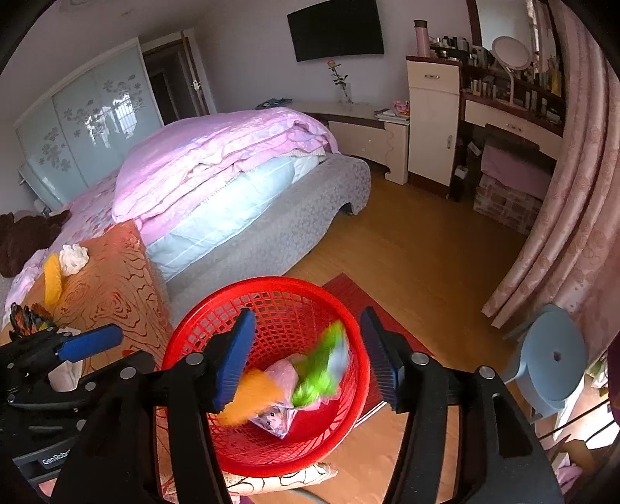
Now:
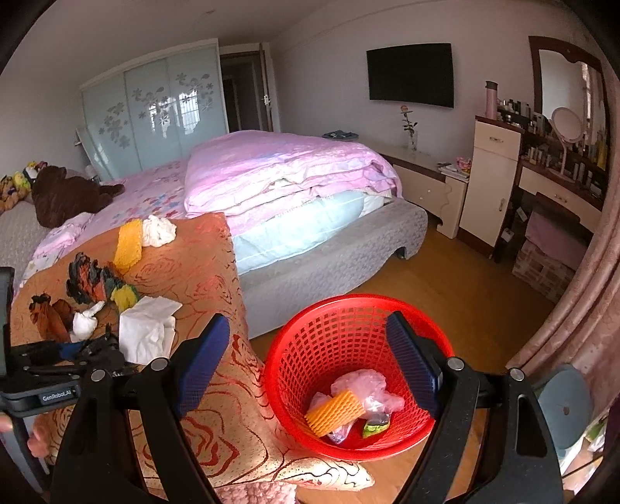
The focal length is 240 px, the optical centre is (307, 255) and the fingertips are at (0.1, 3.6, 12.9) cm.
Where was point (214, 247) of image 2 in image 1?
[116, 260]
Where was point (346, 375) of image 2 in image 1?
[274, 365]
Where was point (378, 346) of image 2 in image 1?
[310, 329]
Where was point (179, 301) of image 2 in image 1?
[84, 326]
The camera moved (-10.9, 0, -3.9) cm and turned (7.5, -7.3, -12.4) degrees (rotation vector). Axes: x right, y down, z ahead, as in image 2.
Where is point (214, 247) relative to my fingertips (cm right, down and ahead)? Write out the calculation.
Match in image 1: (116, 260)
Lens distortion: too large to triangulate
Estimated depth ~ 34.9 cm
Right of the camera ~ -14.3 cm
Down from the camera ~ -1.2 cm
Offset = (right, down, depth) - fingertips = (-14.3, -1.2, 34.9) - (0.1, 3.6, 12.9) = (-14.4, -4.8, 22.0) cm
Between the fingers? no
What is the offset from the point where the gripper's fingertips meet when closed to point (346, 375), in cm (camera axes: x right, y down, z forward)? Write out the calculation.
Match in image 1: (274, 365)
Lens distortion: too large to triangulate
Estimated depth ~ 33.7 cm
Right of the camera ~ 6.1 cm
Down from the camera ~ 18.9 cm
Offset = (right, down, depth) - fingertips = (6.1, 18.9, 33.7) - (0.1, 3.6, 12.9) = (6.0, 15.3, 20.8) cm
Between the fingers? no
